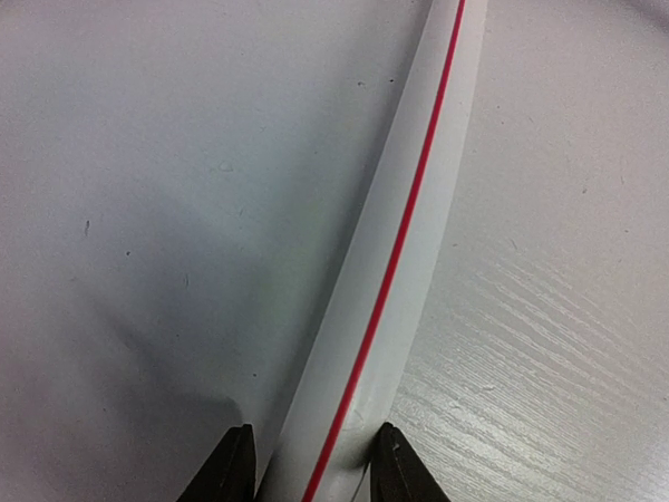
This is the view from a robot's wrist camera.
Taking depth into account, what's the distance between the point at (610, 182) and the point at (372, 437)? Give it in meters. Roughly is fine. 0.12 meters
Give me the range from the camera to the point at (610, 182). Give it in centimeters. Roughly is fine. 11 centimeters
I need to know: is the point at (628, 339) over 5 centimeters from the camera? Yes
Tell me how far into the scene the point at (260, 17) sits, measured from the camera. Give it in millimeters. 139 millimeters
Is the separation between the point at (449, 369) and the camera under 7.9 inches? Yes
